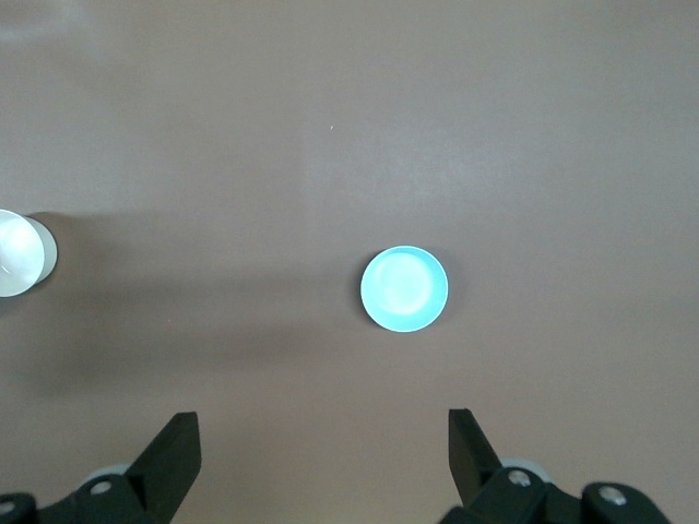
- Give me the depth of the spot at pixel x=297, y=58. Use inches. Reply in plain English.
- In camera coordinates, the spot at pixel x=297, y=58 has a depth of 22.9in.
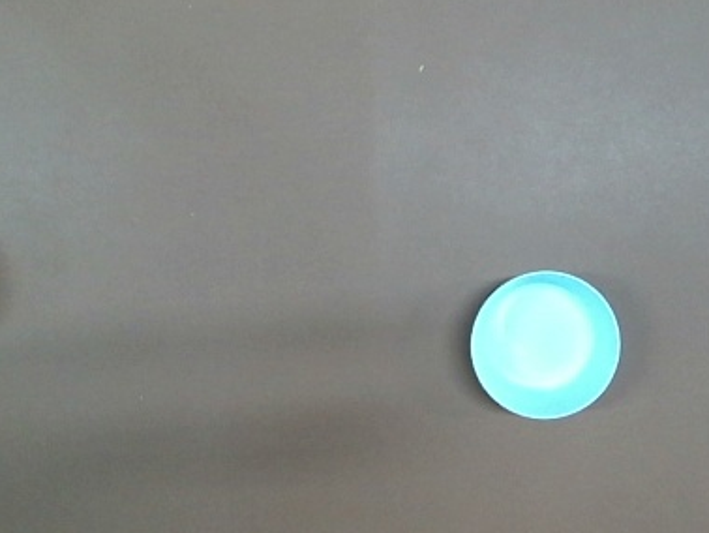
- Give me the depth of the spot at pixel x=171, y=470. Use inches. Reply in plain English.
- In camera coordinates, the spot at pixel x=171, y=470 has a depth of 25.7in.
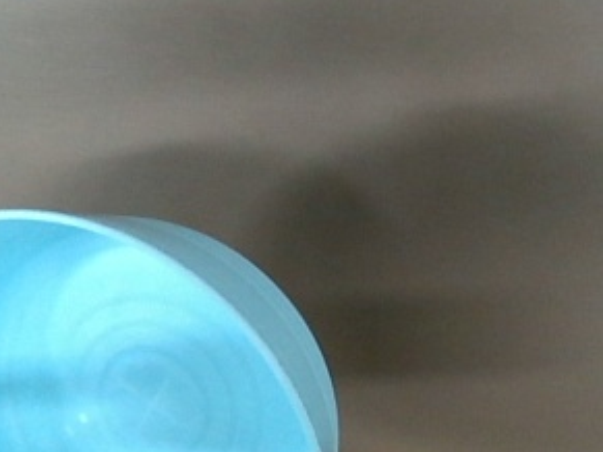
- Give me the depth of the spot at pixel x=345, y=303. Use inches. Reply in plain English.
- In camera coordinates, the spot at pixel x=345, y=303 has a depth of 9.6in.
